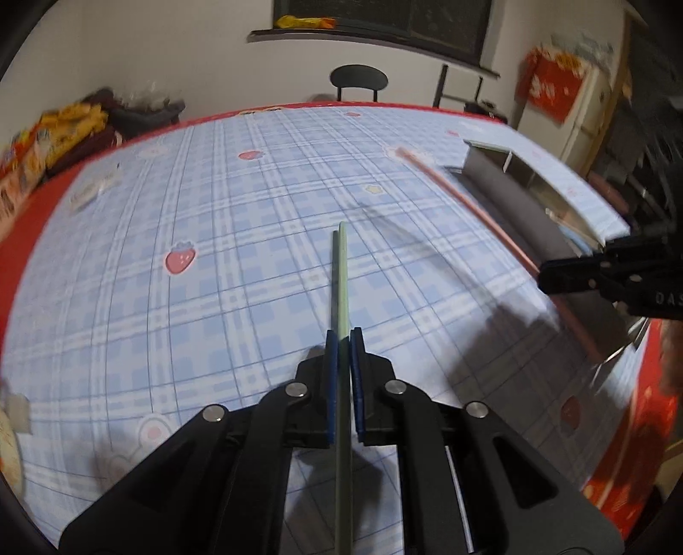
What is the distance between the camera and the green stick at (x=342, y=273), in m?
Around 0.156 m

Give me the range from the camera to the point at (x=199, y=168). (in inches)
Around 9.6 in

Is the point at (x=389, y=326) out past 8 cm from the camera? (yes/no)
Yes

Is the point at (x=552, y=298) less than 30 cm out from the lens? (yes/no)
Yes

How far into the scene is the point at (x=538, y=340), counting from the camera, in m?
Around 0.143 m

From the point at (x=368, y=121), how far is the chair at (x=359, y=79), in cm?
Around 75.1 cm

